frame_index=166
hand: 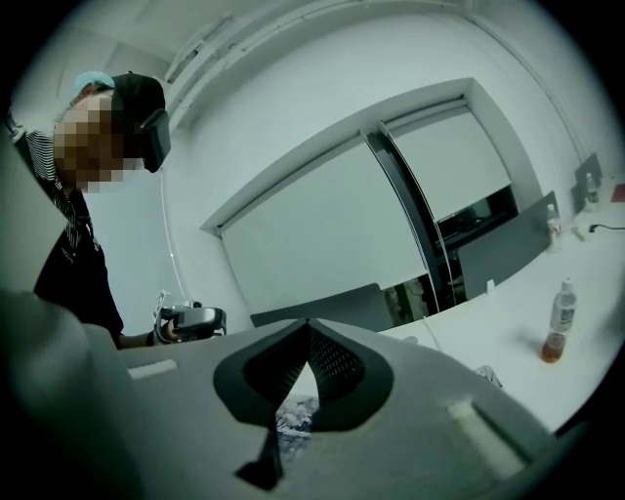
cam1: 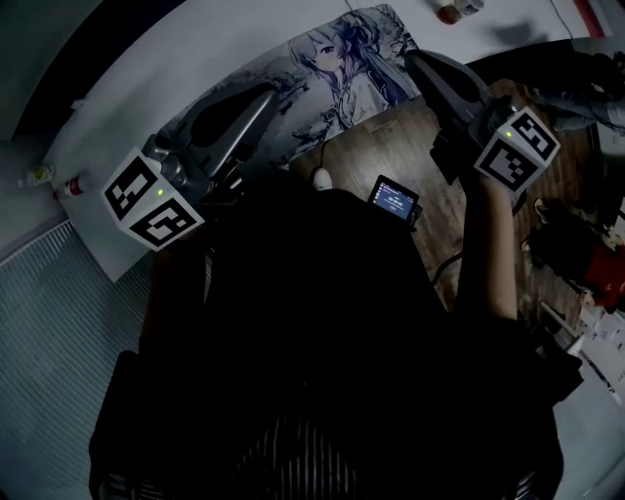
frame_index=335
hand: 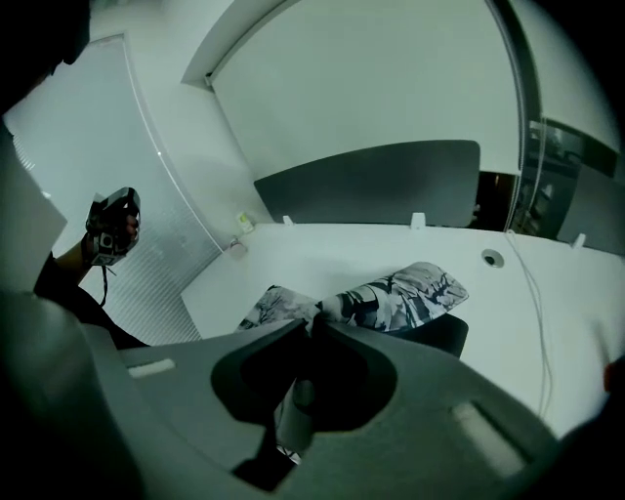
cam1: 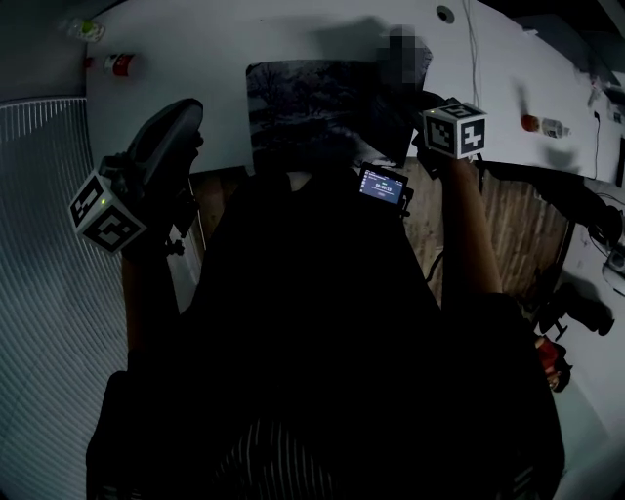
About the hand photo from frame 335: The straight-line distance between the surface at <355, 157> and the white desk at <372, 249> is 257mm.
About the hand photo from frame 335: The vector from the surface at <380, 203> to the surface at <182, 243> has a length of 908mm.
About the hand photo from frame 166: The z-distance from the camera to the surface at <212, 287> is 951mm.
